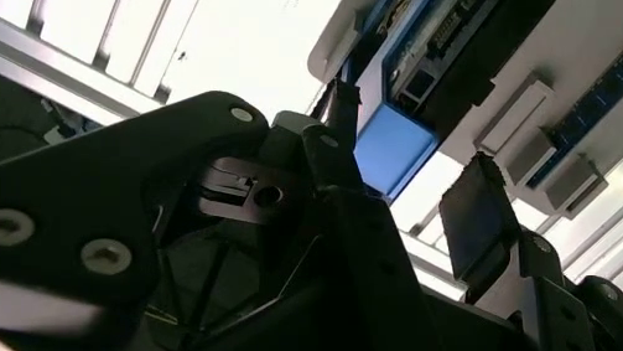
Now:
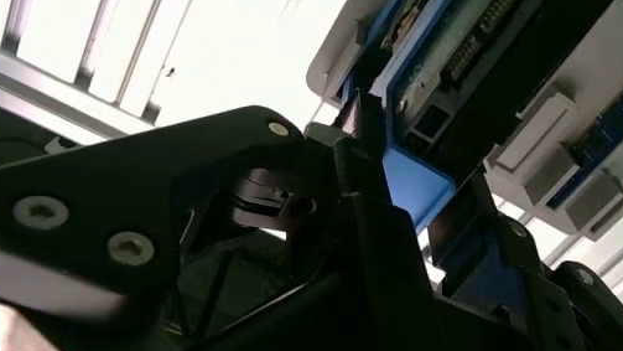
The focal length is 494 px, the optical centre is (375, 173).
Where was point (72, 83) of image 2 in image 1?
[90, 64]
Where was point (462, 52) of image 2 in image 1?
[446, 26]
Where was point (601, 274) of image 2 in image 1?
[578, 254]
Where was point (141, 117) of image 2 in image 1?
[153, 97]
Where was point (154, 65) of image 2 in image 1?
[166, 49]
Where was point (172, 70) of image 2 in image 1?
[183, 54]
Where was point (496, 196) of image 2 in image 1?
hidden
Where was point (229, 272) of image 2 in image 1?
[223, 263]
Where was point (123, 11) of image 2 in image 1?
out of view
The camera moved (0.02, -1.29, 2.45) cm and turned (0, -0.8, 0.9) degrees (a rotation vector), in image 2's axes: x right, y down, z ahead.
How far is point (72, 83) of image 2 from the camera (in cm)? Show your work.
Match in image 1: (90, 64)
Lens distortion: small
With the camera's turn undone = (90, 64) rotated by (0, 0.8, -0.9) degrees = (97, 69)
Shift in x = 97 - 72 = 25 px
Pixels from centre = 97 - 375 = -278 px
Depth = (focal length * move right - pixels from centre * move ahead) / shift = (494 * 0.02 - (-278) * 2.45) / 25 = (9.88 - (-681.1)) / 25 = 690.98 / 25 = 27.6 cm
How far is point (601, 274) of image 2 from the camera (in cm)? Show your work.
Match in image 1: (578, 254)
Lens distortion: small
With the camera's turn undone = (578, 254) rotated by (0, 0.8, -0.9) degrees = (587, 251)
Shift in y = 251 - 274 = -23 px
Pixels from centre = 251 - 173 = 78 px
Depth = (focal length * move down - pixels from centre * move ahead) / shift = (494 * (-1.29) - 78 * 2.45) / (-23) = (-637.26 - 191.1) / (-23) = -828.36 / (-23) = 36.0 cm
